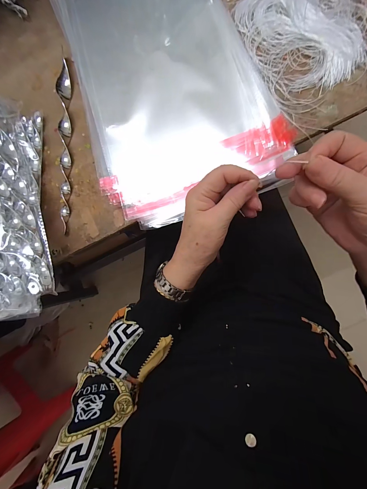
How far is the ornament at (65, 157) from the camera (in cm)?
33.8
